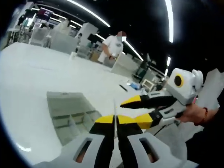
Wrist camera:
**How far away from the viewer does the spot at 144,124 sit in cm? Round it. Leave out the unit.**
11

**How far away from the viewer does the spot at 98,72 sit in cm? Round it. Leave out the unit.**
85

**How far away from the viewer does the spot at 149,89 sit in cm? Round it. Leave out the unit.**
119

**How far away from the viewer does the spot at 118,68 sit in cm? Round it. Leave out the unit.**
128

